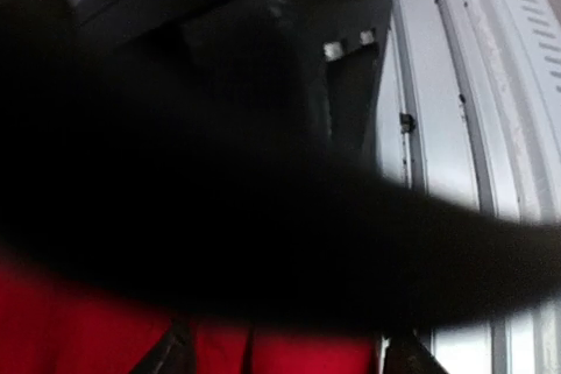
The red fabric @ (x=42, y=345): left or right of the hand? left
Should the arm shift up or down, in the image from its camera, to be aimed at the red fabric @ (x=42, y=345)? down
